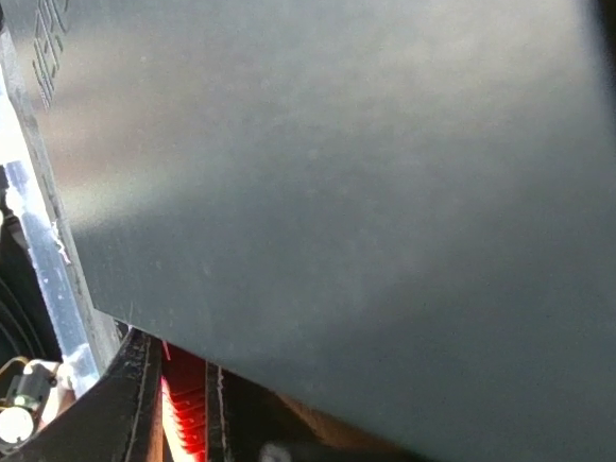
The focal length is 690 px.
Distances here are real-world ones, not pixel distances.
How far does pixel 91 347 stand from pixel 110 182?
32.7 cm

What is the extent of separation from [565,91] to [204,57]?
0.036 metres

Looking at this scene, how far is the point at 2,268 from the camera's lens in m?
0.945

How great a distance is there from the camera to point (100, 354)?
1.259 feet

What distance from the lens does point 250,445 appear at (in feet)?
0.264

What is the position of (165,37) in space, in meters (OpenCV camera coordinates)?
(-0.014, -0.019, 0.065)

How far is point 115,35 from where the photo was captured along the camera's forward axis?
0.258 ft

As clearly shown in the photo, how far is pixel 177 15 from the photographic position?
0.061 metres

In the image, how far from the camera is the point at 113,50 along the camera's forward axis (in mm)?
82

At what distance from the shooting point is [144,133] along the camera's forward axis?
3.19 inches

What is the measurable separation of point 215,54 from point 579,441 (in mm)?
39

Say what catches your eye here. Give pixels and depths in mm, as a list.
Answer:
- red ribbed plug (185, 389): 117 mm

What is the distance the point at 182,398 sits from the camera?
0.379 ft

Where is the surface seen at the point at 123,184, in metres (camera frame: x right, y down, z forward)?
(-0.027, -0.007, 0.100)
